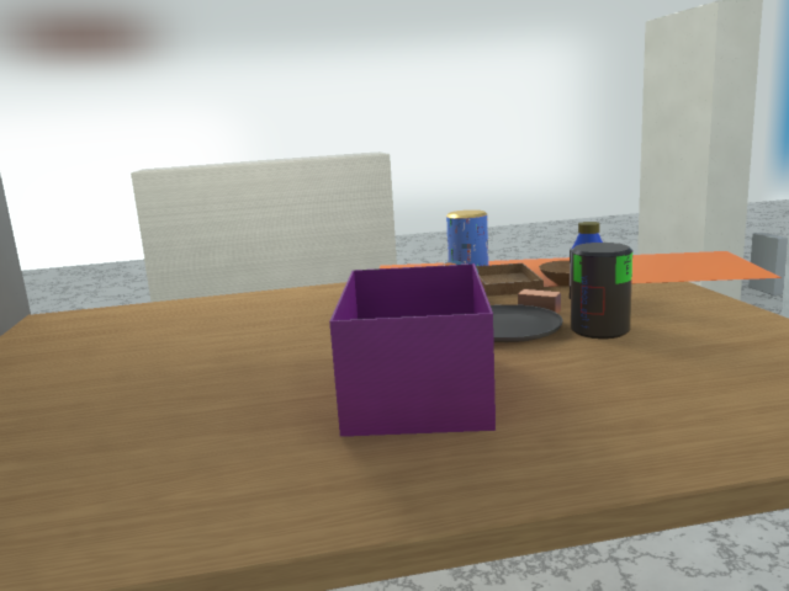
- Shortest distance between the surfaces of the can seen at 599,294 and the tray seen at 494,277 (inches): 6.6
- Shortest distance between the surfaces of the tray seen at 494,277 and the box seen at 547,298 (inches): 3.0
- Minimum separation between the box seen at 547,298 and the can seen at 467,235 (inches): 8.8
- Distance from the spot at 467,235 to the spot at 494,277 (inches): 3.5
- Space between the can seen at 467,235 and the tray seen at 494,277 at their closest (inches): 0.4
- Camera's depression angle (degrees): 15
